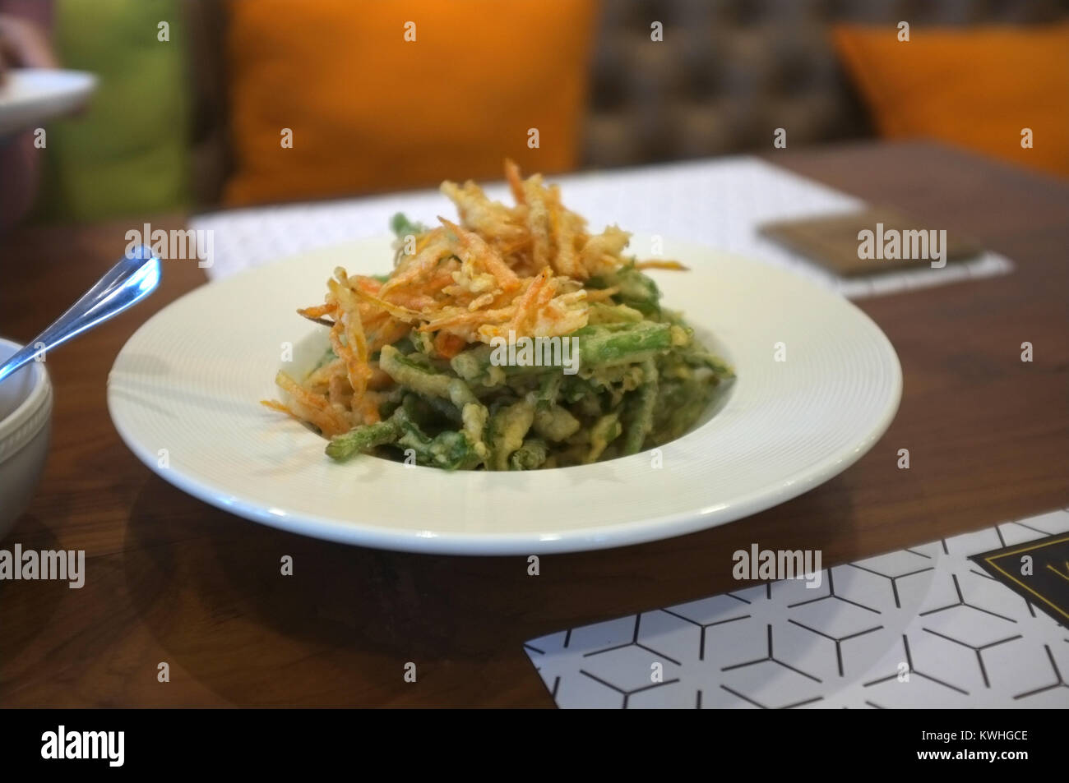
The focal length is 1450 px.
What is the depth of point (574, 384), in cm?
48.3
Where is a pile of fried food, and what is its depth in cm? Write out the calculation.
Pixel: (488, 302)
Edges: (279, 373), (715, 356)
Span in the image = √((715 − 279)² + (373 − 356)²) = 436 px
True span ≈ 14.6 cm
Distance from the camera = focal length × true span / span in the image = 1450 × 14.6 / 436 = 48.6 cm
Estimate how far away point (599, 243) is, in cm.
51.5
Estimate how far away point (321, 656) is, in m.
0.419
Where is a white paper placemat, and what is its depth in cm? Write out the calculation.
Pixel: (608, 202)
Edges: (191, 221), (1011, 266)
Span in the image = √((1011 − 191)² + (266 − 221)²) = 821 px
True span ≈ 45.1 cm
Distance from the camera = focal length × true span / span in the image = 1450 × 45.1 / 821 = 79.7 cm
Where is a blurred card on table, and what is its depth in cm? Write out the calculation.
Pixel: (872, 241)
Edges: (760, 232), (983, 249)
Span in the image = √((983 − 760)² + (249 − 232)²) = 224 px
True span ≈ 11.0 cm
Distance from the camera = focal length × true span / span in the image = 1450 × 11.0 / 224 = 71.2 cm
